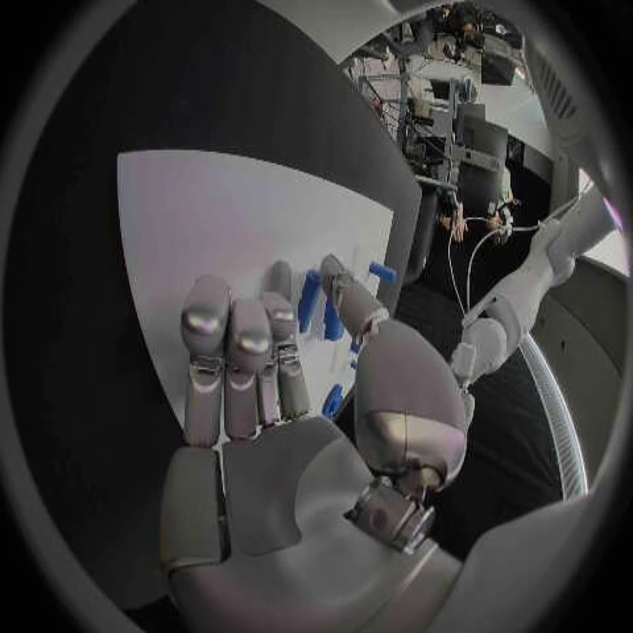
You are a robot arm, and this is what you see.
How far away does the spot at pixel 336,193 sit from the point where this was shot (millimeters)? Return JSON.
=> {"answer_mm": 149}
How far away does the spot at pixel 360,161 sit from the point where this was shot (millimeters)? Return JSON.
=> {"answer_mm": 170}
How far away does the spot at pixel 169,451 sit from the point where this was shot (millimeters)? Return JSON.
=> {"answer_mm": 100}
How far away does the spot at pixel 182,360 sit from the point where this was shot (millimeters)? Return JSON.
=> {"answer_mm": 90}
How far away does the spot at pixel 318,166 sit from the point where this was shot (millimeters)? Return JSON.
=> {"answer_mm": 128}
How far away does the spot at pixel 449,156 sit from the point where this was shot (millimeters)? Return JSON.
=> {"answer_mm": 727}
